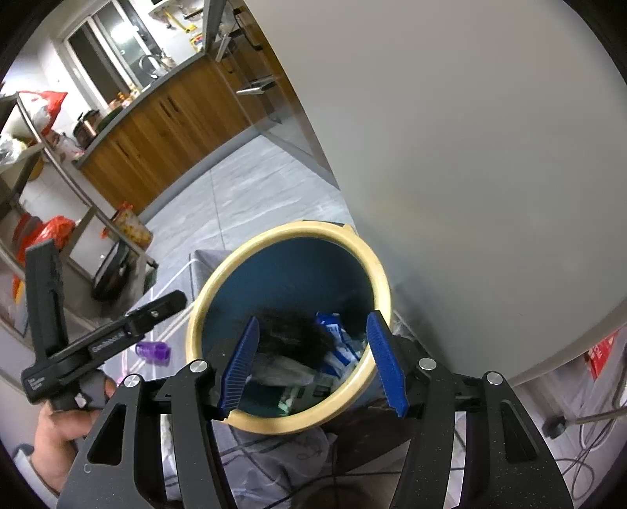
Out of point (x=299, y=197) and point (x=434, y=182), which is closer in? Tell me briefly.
Point (x=434, y=182) is closer to the camera.
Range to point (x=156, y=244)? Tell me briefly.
118.7 centimetres or so.
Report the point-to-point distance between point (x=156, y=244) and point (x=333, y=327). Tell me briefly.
I'd say 124.5 centimetres.
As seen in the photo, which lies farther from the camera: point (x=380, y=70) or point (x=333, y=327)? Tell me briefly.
It's point (x=333, y=327).
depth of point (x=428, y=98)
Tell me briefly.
It's 8.5 centimetres away.
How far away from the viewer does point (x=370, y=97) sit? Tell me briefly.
Its depth is about 12.3 centimetres.
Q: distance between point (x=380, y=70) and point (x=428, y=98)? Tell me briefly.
Just about 3.3 centimetres.
